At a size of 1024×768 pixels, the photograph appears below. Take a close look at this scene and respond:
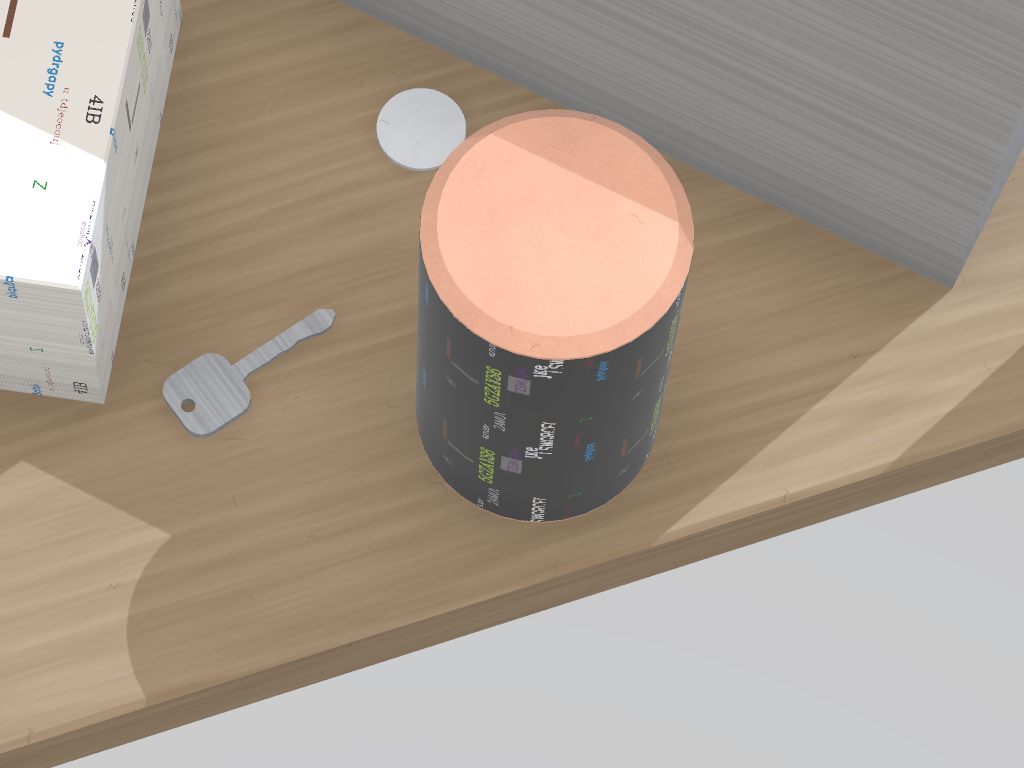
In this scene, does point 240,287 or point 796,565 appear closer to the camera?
point 240,287

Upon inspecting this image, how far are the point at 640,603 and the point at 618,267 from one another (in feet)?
2.799

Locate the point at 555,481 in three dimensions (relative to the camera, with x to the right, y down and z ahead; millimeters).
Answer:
(11, 25, 874)

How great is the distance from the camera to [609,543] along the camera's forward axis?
90.6 centimetres

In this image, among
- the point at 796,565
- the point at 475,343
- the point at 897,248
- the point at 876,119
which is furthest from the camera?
the point at 796,565

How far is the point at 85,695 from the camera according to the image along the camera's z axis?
2.902ft

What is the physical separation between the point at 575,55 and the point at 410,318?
85 millimetres

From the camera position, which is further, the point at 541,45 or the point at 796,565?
the point at 796,565

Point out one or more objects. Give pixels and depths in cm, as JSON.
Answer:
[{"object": "coin", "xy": [420, 128], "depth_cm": 94.8}, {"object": "can", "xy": [548, 311], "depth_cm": 79.8}]

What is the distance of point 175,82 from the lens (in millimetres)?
953

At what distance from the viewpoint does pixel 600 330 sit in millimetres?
796

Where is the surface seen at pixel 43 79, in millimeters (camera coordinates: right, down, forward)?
(-120, -78, 865)

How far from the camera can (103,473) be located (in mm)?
908

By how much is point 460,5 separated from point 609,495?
0.471 feet

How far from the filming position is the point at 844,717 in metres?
1.626

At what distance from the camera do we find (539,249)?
80.4 centimetres

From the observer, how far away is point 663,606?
1.644 m

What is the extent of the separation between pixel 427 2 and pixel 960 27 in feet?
0.597
